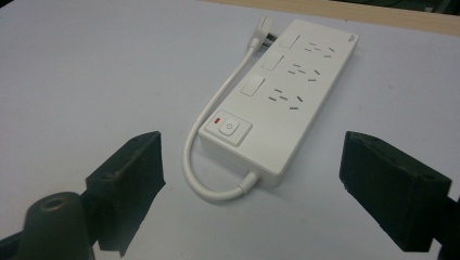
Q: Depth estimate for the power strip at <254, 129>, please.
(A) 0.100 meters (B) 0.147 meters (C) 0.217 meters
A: (C)
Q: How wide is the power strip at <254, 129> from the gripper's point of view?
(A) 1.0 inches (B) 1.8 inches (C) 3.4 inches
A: (C)
